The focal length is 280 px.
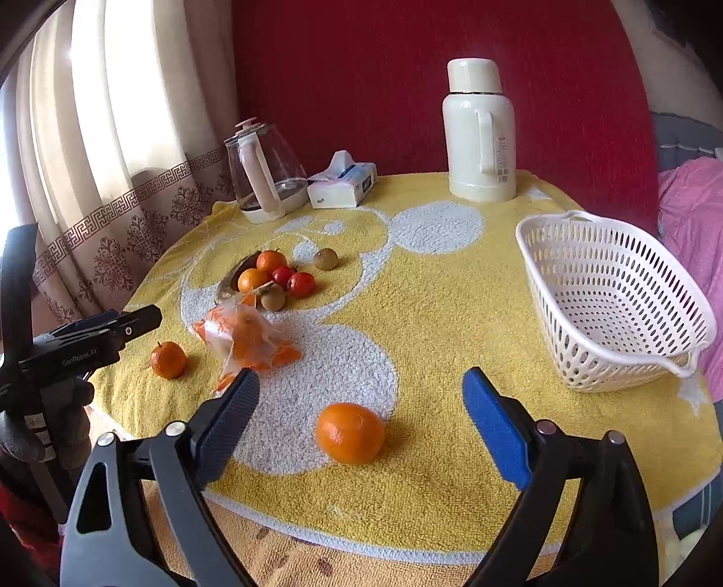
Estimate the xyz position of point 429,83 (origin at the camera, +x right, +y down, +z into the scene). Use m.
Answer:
(0.241, -0.720, 0.715)

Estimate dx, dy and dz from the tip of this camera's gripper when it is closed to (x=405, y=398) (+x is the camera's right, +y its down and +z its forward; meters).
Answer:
(0.031, 0.034, 0.049)

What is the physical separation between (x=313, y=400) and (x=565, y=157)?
1048 mm

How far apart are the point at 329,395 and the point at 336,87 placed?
1.037 metres

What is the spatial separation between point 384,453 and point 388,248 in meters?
0.243

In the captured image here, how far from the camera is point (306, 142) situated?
95.0 centimetres

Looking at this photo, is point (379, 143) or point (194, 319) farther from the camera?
point (379, 143)

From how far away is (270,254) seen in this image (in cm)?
31.7

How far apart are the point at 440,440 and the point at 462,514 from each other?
0.052 m

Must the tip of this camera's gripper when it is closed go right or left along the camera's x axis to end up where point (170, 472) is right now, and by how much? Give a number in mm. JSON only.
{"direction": "left", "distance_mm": 49}

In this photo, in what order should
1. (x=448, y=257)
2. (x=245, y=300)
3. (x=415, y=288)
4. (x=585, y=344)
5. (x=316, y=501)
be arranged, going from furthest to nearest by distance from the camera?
(x=448, y=257) → (x=415, y=288) → (x=245, y=300) → (x=316, y=501) → (x=585, y=344)

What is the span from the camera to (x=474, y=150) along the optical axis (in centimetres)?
35.7

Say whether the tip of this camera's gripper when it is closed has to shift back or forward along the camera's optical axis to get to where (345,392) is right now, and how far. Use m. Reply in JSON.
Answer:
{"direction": "forward", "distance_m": 0.065}

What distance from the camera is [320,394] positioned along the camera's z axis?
0.642 ft

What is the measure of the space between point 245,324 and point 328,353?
0.073m

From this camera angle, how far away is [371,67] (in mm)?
736

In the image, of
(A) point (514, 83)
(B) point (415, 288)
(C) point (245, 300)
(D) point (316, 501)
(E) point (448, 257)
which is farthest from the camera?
(A) point (514, 83)

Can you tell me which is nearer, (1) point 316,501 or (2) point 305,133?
(1) point 316,501

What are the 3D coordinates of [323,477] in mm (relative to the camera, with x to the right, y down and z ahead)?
(-21, 110, 140)

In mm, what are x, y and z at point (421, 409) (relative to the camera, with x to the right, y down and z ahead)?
(42, 75, 170)

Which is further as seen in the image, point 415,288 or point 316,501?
point 415,288

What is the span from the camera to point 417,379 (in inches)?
7.43

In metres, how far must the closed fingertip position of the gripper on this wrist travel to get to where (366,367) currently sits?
0.081

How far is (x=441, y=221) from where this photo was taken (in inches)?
13.91

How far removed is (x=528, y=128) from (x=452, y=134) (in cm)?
60.5

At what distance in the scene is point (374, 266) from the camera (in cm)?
31.3

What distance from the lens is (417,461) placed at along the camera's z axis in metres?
0.141
